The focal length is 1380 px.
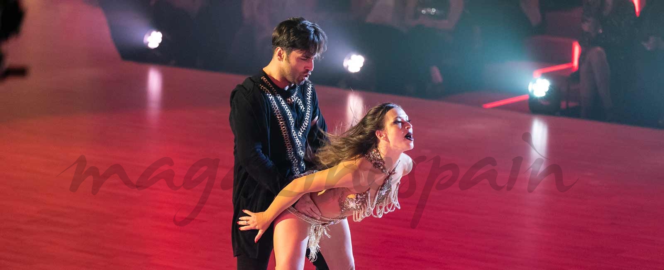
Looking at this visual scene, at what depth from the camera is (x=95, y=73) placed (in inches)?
772

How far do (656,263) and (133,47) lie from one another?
52.9ft

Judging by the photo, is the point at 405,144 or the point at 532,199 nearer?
the point at 405,144

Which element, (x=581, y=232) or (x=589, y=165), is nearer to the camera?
(x=581, y=232)

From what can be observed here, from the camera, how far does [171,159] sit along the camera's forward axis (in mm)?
10922

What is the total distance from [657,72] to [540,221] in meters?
8.56

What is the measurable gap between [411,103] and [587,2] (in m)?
2.82

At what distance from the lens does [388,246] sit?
7867mm

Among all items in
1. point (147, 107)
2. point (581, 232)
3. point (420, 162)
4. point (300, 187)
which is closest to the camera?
point (300, 187)

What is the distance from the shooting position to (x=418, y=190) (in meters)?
10.2

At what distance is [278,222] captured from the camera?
4520mm

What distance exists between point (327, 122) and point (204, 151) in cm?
296

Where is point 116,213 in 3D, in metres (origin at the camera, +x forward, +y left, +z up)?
(8.40, 1.31, -0.48)

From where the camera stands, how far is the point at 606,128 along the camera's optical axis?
16.5m

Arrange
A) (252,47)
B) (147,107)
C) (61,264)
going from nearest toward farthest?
1. (61,264)
2. (147,107)
3. (252,47)

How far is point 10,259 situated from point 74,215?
1.42 m

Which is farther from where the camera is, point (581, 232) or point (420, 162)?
point (420, 162)

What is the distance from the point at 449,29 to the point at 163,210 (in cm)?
1129

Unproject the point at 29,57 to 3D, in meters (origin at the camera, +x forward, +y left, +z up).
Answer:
(21.34, 4.69, 1.20)

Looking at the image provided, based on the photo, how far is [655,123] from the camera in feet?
56.3

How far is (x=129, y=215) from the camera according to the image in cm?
834

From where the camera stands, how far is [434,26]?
19422mm

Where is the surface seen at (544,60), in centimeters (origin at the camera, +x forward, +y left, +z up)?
(1892, -292, 102)
